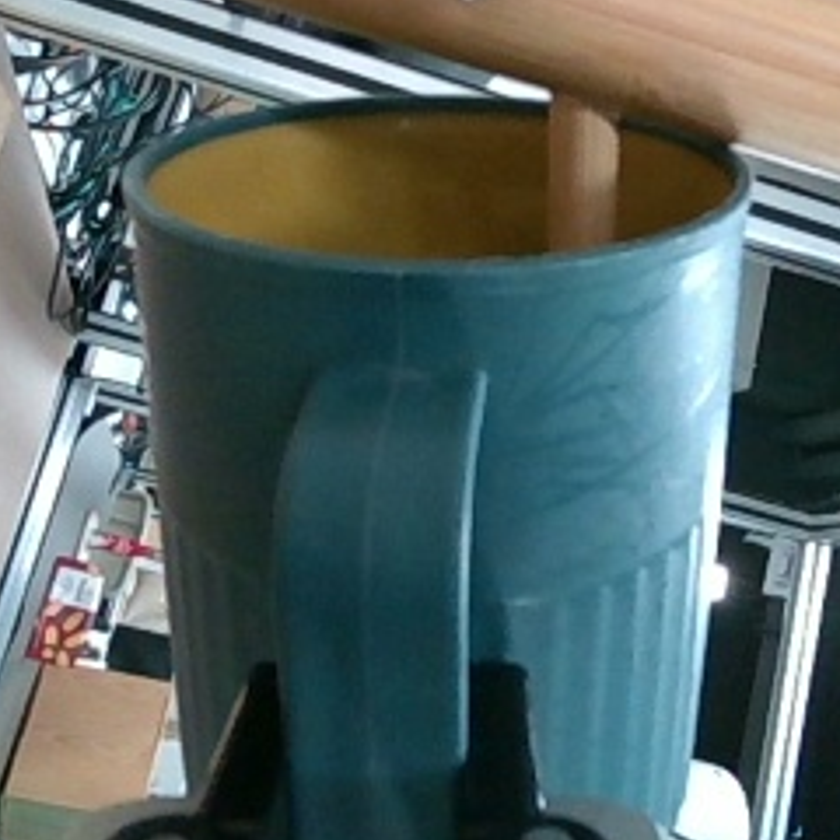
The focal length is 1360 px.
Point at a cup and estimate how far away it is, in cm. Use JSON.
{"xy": [439, 428], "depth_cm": 12.8}
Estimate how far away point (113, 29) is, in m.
0.79
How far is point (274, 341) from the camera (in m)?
0.14
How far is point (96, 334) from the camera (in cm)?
190.0
